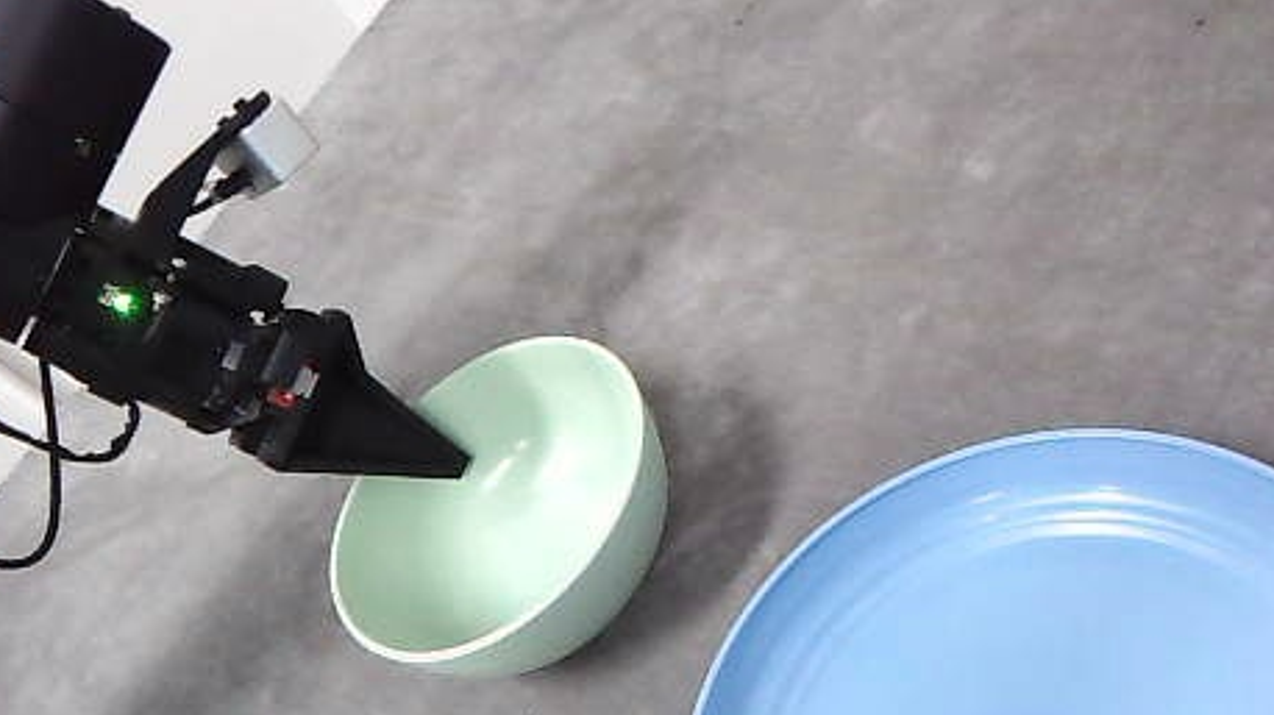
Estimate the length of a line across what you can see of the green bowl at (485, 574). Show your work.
Real span ≈ 13.1 cm
Edge pixels: (400, 660), (624, 369)
Span in the image = √((624 - 400)² + (660 - 369)²) = 367 px
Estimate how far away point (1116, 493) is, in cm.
35.9
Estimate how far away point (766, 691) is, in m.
0.379
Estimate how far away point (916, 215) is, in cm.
48.1
